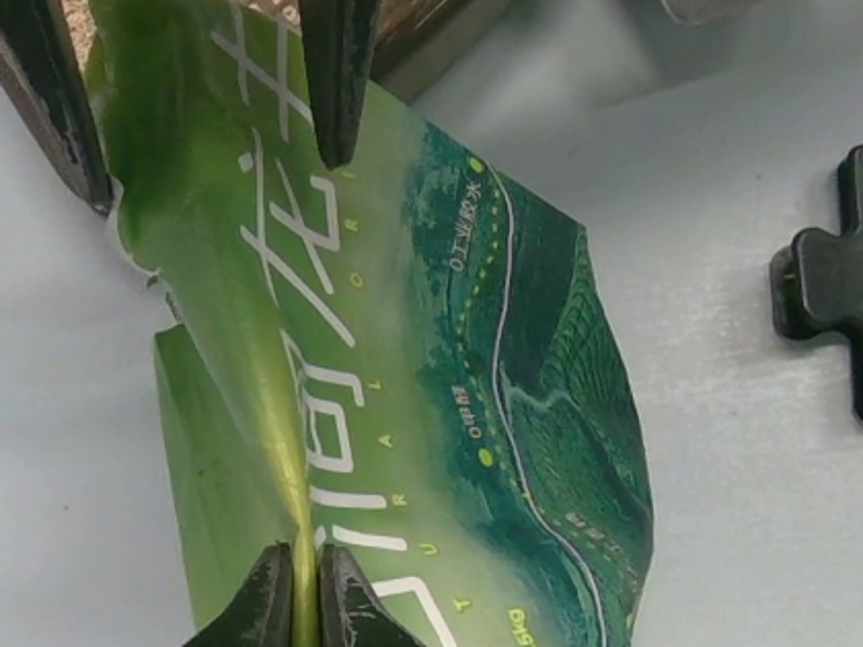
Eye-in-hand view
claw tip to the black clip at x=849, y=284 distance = 24 cm
